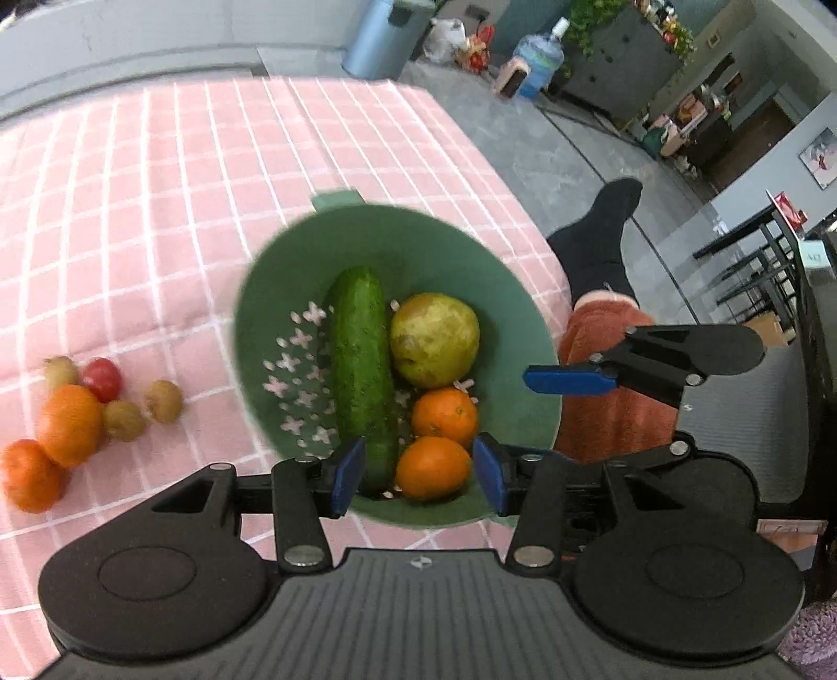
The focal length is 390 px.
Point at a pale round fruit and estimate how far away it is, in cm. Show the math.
Position in the image: (434, 331)
Edge pixels: (434, 293), (434, 387)
Size in the image = 387 - 293 = 94 px
Physical size ≈ 6.2 cm
Depth = focal length · physical size / size in the image = 390 · 6.2 / 94 = 25.7 cm
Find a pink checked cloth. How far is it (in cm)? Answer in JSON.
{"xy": [137, 204], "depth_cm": 24.7}
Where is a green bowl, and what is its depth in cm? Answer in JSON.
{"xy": [417, 253], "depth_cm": 27.1}
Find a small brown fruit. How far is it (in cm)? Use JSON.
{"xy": [163, 397], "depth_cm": 18.8}
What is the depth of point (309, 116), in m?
0.379
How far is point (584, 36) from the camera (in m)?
1.660
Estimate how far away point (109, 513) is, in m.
0.160
